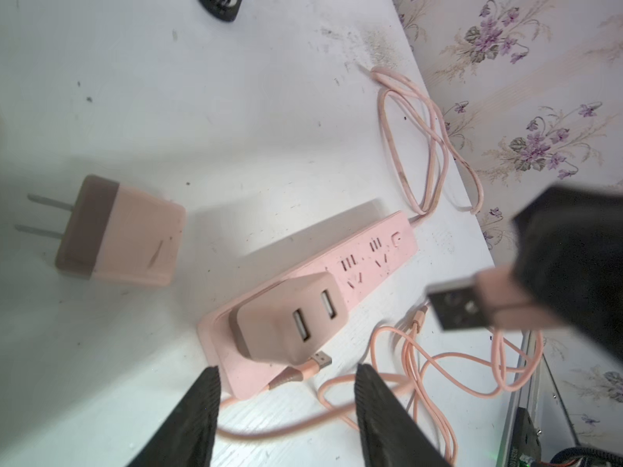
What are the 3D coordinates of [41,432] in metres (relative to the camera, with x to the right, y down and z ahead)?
(-0.110, 0.076, 0.099)

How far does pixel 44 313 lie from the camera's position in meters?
0.106

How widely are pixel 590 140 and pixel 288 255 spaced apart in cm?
57.2

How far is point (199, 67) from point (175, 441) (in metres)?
0.212

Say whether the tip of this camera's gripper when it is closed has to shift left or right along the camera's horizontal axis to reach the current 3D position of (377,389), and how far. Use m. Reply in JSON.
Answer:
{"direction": "right", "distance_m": 0.027}

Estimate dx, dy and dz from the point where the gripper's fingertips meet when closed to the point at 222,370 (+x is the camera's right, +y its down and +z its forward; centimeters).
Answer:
(-3.7, 1.5, 3.4)

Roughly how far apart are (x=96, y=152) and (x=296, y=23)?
250 millimetres

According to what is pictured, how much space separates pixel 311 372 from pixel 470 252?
0.400 m

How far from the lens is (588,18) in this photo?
1.421ft

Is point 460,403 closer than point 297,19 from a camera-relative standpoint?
No

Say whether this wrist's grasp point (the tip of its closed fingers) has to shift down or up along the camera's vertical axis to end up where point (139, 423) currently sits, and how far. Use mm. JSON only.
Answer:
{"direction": "down", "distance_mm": 36}

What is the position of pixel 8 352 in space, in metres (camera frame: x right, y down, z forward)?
(-0.123, 0.045, 0.097)

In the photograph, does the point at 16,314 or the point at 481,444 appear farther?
the point at 481,444

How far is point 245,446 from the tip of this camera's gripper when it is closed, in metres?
0.093

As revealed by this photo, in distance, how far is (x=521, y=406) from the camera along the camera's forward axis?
45.7cm

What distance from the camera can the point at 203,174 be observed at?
0.561 ft

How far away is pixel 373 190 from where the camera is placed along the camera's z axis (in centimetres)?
30.9

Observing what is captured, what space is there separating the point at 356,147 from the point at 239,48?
6.05 inches

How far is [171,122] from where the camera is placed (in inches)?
6.44

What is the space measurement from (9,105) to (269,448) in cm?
22.1

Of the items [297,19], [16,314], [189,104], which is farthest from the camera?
[297,19]

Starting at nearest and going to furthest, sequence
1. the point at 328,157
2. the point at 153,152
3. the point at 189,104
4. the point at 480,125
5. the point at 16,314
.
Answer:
1. the point at 16,314
2. the point at 153,152
3. the point at 189,104
4. the point at 328,157
5. the point at 480,125

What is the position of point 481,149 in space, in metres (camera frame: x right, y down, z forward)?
(0.343, -0.162, 0.564)

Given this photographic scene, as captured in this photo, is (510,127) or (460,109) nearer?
(510,127)

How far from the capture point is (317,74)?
0.286 metres

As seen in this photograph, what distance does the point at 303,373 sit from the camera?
173 mm

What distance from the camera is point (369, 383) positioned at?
0.276 feet
